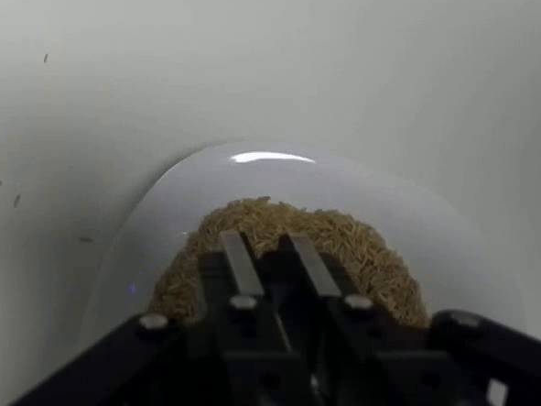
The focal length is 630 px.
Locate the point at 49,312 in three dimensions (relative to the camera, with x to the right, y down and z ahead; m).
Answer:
(-0.125, 0.063, 0.342)

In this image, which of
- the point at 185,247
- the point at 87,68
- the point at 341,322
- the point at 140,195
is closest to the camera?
the point at 341,322

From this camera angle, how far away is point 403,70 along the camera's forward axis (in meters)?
0.435

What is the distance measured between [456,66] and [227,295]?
1.152 feet

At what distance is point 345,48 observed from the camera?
0.437 metres

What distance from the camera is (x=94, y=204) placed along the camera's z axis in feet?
1.213

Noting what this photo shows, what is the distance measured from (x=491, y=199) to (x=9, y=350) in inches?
11.68

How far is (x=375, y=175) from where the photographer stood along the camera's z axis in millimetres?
396

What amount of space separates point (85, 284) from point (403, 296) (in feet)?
0.578

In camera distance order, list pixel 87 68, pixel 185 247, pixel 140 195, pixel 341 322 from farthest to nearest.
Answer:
pixel 87 68
pixel 140 195
pixel 185 247
pixel 341 322

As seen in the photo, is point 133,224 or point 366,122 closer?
point 133,224

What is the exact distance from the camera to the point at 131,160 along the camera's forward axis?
38.4 centimetres

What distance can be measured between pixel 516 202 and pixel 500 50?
10.7cm

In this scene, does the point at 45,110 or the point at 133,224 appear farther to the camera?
the point at 45,110

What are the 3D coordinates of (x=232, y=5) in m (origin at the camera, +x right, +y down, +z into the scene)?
(-0.027, -0.137, 0.438)

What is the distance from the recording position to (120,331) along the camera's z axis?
0.382 feet

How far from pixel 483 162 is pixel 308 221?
12.5cm

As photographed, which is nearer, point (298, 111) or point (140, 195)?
point (140, 195)

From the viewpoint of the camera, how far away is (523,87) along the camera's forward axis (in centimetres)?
44.2

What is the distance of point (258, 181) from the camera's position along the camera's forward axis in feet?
1.190

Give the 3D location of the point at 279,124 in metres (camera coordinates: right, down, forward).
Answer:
(0.005, -0.050, 0.408)

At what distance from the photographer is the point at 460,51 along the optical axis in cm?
44.7

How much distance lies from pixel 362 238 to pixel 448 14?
0.187m
